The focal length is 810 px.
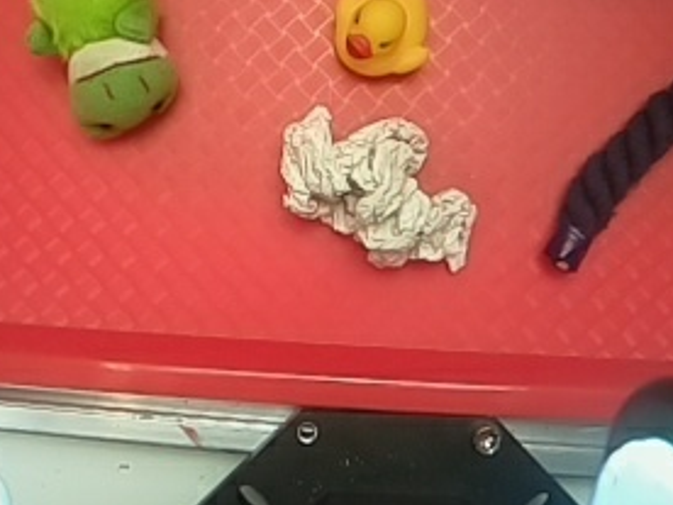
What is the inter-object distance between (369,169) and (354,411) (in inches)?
3.41

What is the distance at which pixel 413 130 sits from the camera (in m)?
0.294

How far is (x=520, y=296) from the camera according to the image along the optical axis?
30.5 centimetres

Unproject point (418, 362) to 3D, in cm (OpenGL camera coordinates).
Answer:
(3.0, -4.0, -29.9)

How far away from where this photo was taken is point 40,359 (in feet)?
0.958

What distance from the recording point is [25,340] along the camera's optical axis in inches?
11.68

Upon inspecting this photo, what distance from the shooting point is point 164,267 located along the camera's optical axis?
30.2 centimetres

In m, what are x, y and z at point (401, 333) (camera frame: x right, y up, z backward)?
(0.024, -0.030, -0.304)

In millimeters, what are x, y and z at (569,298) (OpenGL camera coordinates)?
(86, -17, -306)

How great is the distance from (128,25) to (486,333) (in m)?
0.172

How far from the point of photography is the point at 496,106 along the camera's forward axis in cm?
30.3

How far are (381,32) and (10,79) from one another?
14.4 centimetres

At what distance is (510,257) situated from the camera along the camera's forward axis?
0.304 meters

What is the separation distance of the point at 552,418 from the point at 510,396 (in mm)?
17

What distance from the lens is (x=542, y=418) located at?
29.4 cm

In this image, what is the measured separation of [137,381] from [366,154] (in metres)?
0.116

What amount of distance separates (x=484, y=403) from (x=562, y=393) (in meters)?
0.027

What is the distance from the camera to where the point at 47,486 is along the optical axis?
1.028ft
